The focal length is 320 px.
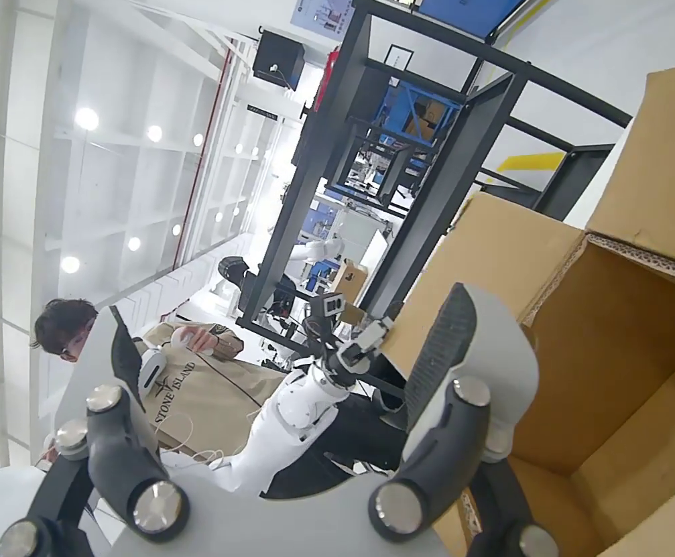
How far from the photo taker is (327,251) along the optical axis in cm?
164.7

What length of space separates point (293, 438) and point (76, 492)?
53.8 centimetres

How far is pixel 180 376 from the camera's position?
925 millimetres

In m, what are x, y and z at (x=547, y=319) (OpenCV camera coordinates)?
(0.181, 0.037, 0.305)

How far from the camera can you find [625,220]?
0.237 m

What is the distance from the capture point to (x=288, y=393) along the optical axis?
1.832 ft

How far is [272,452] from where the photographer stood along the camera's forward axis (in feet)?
1.865

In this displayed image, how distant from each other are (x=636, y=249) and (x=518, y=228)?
0.294 feet

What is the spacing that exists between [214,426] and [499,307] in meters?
0.932

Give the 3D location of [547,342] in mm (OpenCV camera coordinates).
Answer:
(186, 59, 312)

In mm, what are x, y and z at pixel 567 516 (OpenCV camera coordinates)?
(207, 216, 307)

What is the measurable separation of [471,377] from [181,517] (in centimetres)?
6.5

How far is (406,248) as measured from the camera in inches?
35.28

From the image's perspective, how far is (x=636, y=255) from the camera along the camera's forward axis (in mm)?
230

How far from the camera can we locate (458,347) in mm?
88

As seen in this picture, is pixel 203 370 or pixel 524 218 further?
pixel 203 370

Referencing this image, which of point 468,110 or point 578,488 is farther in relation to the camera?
point 468,110

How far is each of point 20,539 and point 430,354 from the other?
104mm

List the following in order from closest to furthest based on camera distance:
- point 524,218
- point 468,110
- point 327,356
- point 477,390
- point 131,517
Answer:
point 131,517, point 477,390, point 524,218, point 327,356, point 468,110

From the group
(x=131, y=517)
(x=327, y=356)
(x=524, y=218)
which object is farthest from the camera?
(x=327, y=356)

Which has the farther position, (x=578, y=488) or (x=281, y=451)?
(x=281, y=451)

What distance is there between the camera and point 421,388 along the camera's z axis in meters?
0.097

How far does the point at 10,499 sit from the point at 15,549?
0.488m
